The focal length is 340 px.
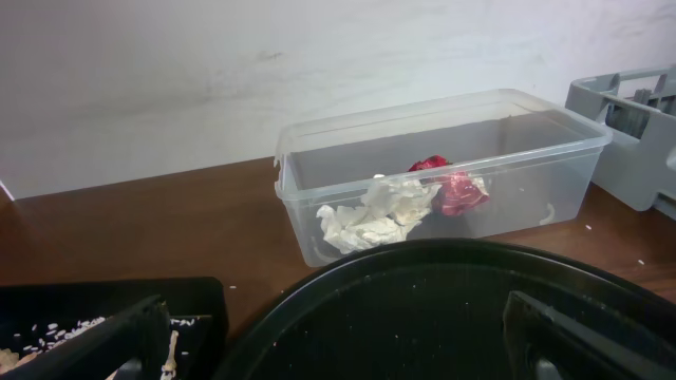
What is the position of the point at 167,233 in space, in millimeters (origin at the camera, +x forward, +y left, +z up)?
(451, 227, -57)

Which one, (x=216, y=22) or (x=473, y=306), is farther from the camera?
(x=216, y=22)

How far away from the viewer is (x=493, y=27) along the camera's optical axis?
1.748 ft

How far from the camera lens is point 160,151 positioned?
0.590 m

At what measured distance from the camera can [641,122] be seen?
344mm

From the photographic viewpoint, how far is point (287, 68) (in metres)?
0.535

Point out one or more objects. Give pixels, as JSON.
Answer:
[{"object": "clear tub", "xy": [528, 185]}]

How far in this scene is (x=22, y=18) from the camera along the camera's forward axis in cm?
47.1

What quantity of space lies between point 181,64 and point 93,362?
54.3 cm

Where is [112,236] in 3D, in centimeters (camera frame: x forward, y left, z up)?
(46.1, 30.7, -6.3)

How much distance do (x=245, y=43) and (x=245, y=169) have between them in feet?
0.658

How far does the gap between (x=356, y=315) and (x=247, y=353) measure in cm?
9.1

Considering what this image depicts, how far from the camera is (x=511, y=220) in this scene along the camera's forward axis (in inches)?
13.60

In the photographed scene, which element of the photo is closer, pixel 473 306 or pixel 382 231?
pixel 473 306

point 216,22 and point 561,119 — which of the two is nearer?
point 561,119

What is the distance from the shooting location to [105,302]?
32.7 centimetres

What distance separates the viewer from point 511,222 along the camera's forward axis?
34.8 centimetres

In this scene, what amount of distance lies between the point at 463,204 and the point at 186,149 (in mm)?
476
